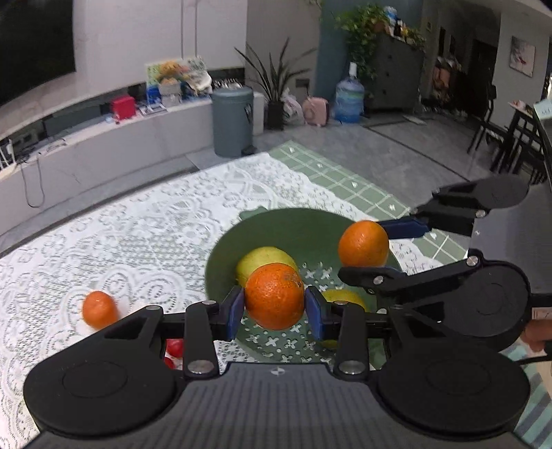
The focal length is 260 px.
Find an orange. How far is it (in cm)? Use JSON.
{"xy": [275, 292], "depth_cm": 14.1}
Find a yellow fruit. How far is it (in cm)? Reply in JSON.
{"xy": [261, 256], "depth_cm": 27.6}
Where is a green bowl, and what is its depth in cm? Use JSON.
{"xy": [309, 234], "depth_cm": 32.2}
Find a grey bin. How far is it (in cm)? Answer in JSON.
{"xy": [233, 105], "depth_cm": 129.5}
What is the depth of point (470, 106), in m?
3.51
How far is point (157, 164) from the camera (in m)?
1.42
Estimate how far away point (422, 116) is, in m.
2.97
